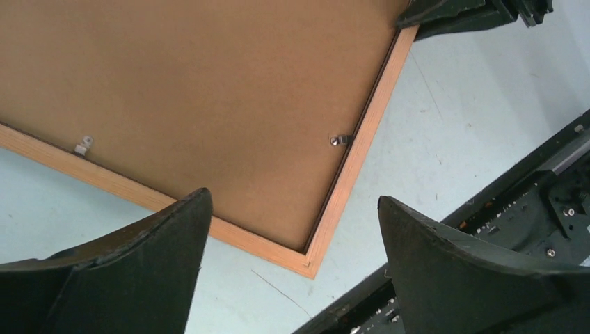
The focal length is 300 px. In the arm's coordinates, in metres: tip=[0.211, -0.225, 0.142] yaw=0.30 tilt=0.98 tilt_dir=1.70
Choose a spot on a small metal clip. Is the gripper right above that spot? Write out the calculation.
Small metal clip: at (83, 146)
Spot straight below the gripper: (263, 198)
Error right in the picture ≈ -0.142 m
Error up in the picture ≈ 0.042 m
Picture right, in the arm's axes = (cos(yaw), sin(yaw)) = (cos(0.30), sin(0.30)) = (0.955, 0.296)
Picture up, in the arm's axes = (-sin(yaw), cos(yaw)) = (-0.296, 0.955)
Move = error right × picture right + error up × picture up = -0.142 × (0.955, 0.296) + 0.042 × (-0.296, 0.955) = (-0.148, -0.002) m
Target = tip + move = (0.211, -0.225) + (-0.148, -0.002) = (0.063, -0.227) m
Length of the move = √((-0.148)² + (-0.002)²) = 0.148 m
Lined up (within 0.02 m)? 0.148 ≥ 0.02, so no
